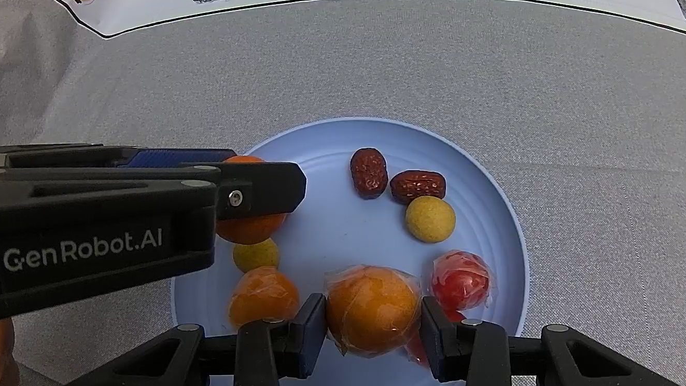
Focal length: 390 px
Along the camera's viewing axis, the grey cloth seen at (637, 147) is 24.9 cm out.
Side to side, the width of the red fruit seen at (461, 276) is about 3.0 cm.
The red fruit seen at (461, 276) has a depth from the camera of 18.5 cm.
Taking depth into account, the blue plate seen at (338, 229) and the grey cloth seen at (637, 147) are 23.6 cm apart.
